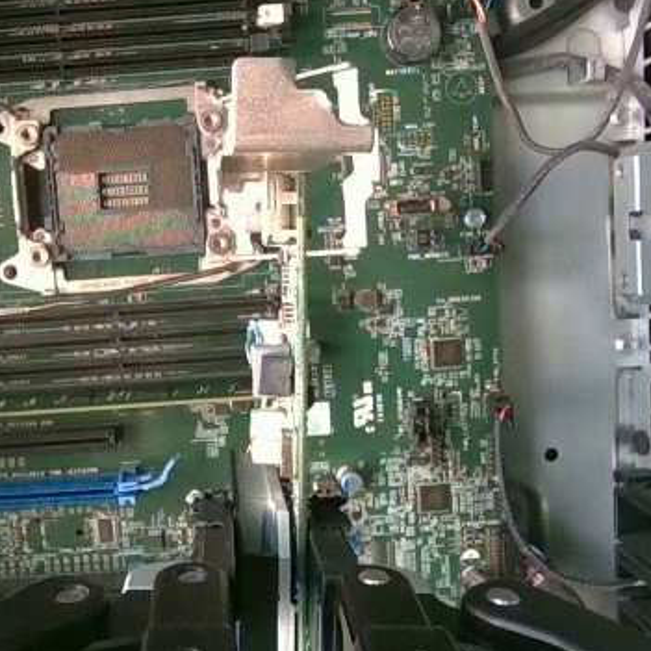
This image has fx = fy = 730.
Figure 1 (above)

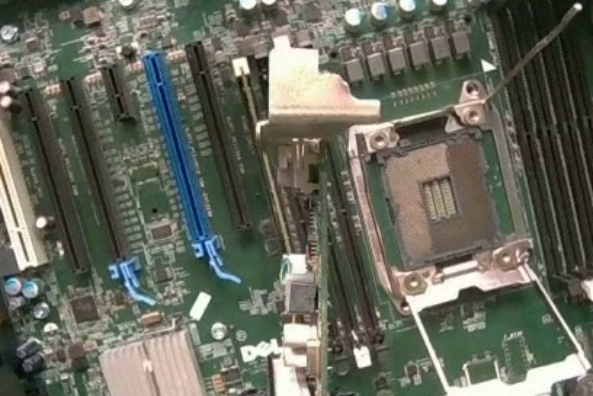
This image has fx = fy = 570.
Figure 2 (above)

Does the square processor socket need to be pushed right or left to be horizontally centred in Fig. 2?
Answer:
left
